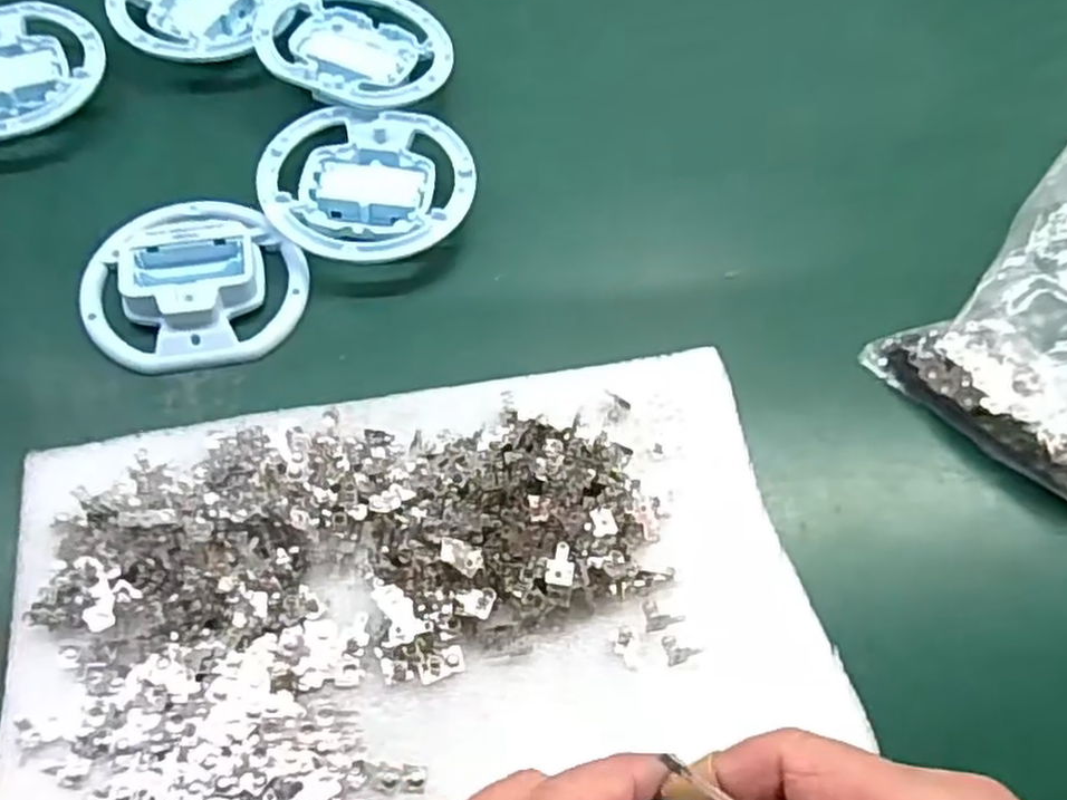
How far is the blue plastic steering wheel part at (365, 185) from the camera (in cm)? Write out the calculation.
Opposite edges: (255, 185), (477, 185)
Real size ≈ 11.2 cm
Apparent size = 477 − 255 = 222 px
Focal length ≈ 830 px
Depth = focal length × real size ÷ apparent size = 830 × 11.2 ÷ 222 = 41.9 cm
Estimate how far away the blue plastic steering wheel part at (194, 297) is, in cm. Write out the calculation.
Opposite edges: (78, 289), (309, 289)
Real size ≈ 11.0 cm
Apparent size = 309 − 78 = 231 px
Depth = focal length × real size ÷ apparent size = 830 × 11.0 ÷ 231 = 39.5 cm
